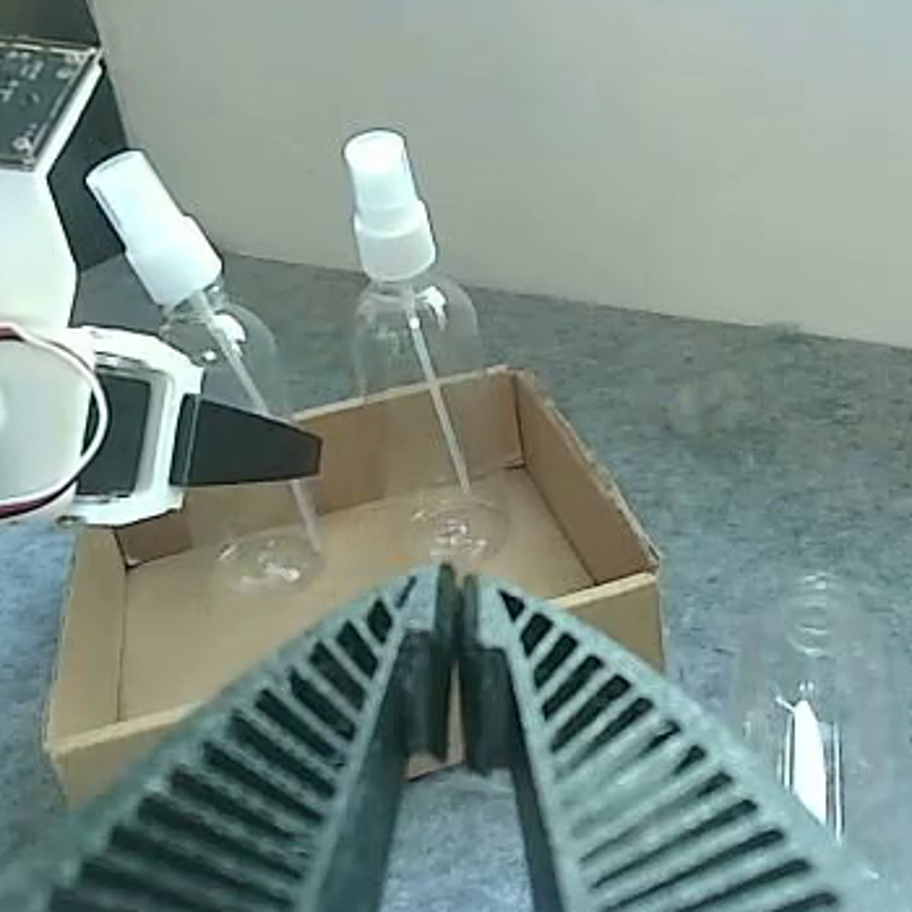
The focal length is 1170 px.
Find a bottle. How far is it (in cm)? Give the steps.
Location: (418, 321)
Opposite edges: (352, 359), (478, 338)
Size in the image = √((478 − 352)² + (359 − 338)²) = 128 px
Actual size ≈ 4.0 cm
Distance = focal length × actual size / size in the image = 1170 × 4.0 / 128 = 36.6 cm
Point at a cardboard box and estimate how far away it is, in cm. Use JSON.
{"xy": [157, 634], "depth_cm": 37.5}
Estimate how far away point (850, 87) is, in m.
0.45
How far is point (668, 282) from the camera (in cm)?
53.8
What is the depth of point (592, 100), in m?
0.52
